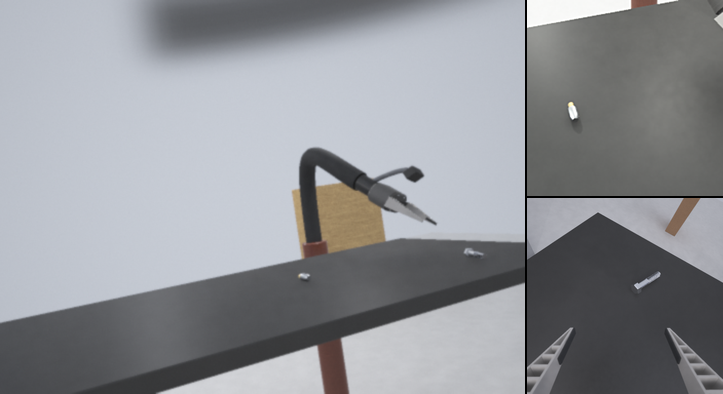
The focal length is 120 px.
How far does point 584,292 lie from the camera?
0.21m

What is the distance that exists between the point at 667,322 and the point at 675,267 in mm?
153

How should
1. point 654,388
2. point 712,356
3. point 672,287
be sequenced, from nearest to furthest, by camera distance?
point 654,388 < point 712,356 < point 672,287

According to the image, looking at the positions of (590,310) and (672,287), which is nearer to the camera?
(590,310)

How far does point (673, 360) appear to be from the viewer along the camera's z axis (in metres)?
0.19

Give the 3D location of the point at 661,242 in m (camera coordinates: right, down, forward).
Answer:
(0.465, -0.678, 1.553)

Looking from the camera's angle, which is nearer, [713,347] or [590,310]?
[590,310]

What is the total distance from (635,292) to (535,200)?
177.8cm

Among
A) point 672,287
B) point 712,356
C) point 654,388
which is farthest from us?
point 672,287

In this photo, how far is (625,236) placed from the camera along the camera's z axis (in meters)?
0.31

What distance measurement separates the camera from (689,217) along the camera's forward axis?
84.74 inches

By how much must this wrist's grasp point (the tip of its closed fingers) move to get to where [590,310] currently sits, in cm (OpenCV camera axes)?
(-5.2, -0.9, 8.3)

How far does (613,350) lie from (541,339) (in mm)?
99

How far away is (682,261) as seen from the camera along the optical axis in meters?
0.33

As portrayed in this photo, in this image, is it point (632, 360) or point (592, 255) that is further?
point (592, 255)

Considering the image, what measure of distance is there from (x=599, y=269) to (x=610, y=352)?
0.15 metres

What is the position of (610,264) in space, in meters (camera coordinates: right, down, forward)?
(-0.030, -0.066, 0.256)

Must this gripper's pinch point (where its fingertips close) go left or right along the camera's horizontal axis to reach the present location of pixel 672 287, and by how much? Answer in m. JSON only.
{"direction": "right", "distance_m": 0.109}

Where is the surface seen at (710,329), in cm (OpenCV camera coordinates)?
(16.9, 6.6, 24.2)

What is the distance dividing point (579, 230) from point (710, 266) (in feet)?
5.87

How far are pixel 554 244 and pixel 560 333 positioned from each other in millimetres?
178

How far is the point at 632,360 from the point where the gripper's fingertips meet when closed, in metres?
0.09

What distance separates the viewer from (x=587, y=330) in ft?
0.60

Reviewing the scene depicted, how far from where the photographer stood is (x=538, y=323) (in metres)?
0.17

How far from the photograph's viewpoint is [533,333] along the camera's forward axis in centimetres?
16.3

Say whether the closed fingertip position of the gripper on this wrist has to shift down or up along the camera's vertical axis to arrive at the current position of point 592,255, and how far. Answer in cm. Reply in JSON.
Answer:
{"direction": "up", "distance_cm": 11.6}

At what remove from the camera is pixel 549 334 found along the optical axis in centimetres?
16.7
